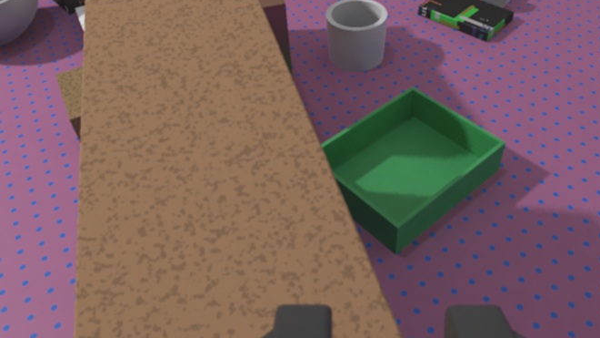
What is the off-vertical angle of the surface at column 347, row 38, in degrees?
2
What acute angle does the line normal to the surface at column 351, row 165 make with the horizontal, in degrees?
90
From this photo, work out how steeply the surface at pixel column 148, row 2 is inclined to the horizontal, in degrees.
0
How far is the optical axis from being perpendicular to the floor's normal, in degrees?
46
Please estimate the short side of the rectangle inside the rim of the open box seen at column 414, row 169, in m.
0.08
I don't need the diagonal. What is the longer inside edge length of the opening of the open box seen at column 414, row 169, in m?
0.10
